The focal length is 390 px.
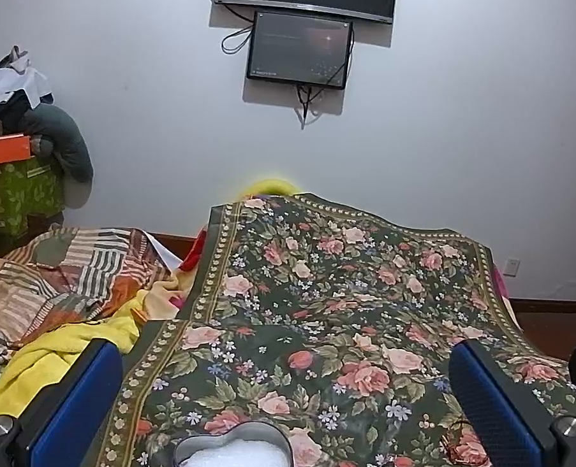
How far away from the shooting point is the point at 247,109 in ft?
5.200

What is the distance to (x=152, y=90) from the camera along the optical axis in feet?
5.082

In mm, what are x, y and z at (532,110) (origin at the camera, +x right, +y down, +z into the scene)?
(1172, -588, 1550)

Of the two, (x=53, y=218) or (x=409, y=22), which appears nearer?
(x=409, y=22)

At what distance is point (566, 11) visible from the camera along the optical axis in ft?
4.488

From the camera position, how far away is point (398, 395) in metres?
0.391

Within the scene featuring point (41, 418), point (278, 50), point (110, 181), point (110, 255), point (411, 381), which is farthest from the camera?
point (110, 181)

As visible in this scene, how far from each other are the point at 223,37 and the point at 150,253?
968mm

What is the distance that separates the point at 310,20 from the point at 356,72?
11.69 inches

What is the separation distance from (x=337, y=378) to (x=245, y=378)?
0.337 ft

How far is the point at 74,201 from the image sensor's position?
1.708 meters

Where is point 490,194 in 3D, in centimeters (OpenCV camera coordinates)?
(97.1, -18.5, 169.6)

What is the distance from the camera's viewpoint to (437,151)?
163.2cm

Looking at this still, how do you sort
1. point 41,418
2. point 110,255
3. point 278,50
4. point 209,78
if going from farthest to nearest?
point 209,78, point 278,50, point 110,255, point 41,418

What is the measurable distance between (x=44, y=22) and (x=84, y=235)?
1192mm

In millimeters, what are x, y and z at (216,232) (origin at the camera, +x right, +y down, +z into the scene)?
(-153, -3, 834)

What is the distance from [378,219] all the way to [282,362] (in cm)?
66.8

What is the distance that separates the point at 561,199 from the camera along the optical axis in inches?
66.69

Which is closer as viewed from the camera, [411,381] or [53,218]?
[411,381]

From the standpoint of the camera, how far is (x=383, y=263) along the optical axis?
0.878m

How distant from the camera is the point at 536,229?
1.754 metres

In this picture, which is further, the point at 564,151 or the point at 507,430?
the point at 564,151

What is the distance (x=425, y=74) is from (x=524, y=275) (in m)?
1.191
